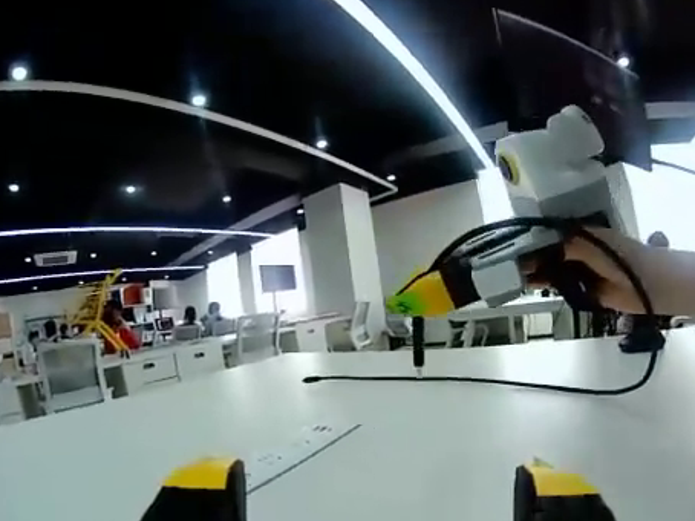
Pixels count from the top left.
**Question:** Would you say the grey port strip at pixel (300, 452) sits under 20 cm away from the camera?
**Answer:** no

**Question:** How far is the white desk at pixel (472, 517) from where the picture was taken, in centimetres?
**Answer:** about 14.4 cm

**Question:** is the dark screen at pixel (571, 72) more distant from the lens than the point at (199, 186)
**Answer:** no

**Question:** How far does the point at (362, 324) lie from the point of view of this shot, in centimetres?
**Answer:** about 371.1 cm

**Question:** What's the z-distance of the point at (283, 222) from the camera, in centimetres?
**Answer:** about 632.1 cm

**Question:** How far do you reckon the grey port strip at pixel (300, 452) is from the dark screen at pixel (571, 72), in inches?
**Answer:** about 40.1 in

